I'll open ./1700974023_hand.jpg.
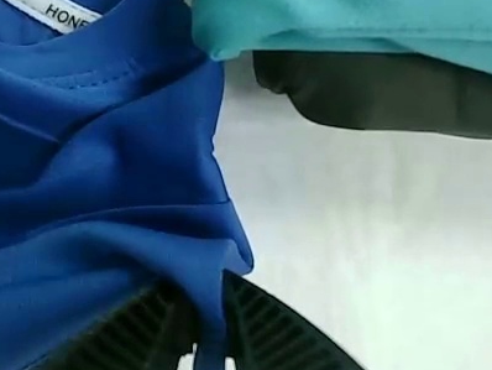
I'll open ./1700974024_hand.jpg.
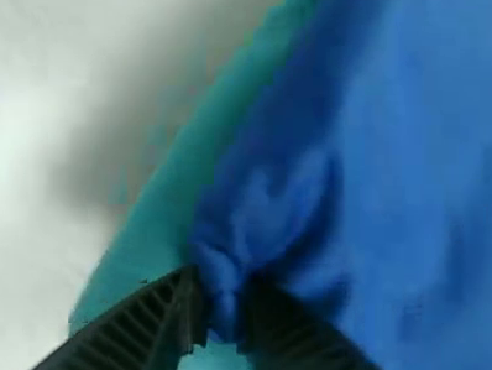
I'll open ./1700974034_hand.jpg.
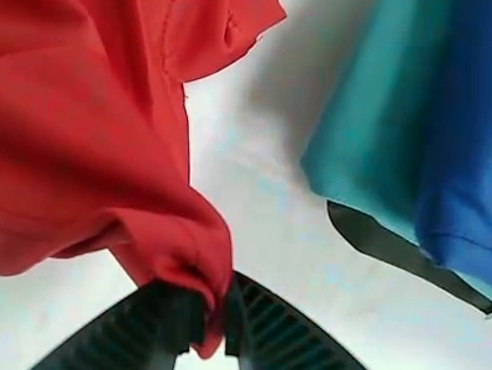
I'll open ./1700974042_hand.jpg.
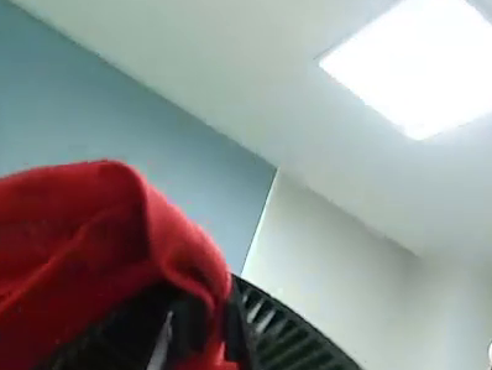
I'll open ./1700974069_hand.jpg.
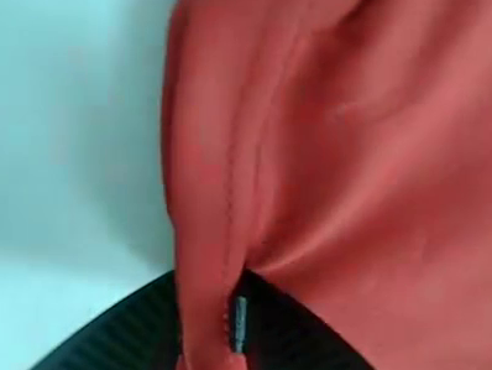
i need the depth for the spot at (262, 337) 10.6 centimetres.
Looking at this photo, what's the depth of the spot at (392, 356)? 15.5 centimetres.
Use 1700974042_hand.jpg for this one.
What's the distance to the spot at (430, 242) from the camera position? 294.4 centimetres.
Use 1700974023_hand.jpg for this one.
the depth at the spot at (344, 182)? 17.7 centimetres.
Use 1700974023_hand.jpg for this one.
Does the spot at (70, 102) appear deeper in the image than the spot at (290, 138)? No.
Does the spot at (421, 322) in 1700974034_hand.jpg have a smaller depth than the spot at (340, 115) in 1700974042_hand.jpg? Yes.
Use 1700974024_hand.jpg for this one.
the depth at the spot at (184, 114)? 18.1 centimetres.
